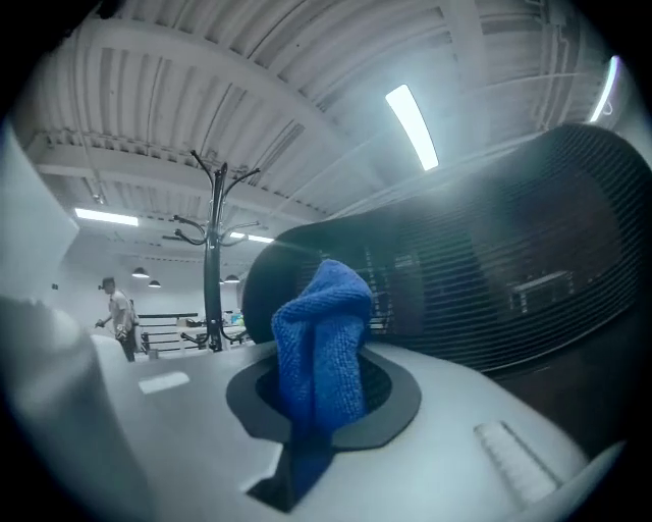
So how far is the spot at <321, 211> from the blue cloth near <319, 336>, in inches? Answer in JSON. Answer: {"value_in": 140.2}
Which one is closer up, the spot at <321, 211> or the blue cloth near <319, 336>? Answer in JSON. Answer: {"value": "blue cloth near <319, 336>"}
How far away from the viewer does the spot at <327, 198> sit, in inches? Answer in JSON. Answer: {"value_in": 117.0}
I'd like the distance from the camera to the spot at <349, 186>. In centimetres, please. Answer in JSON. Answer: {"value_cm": 264.9}
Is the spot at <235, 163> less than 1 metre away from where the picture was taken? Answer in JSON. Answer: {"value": false}
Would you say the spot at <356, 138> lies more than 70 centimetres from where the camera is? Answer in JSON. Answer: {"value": true}
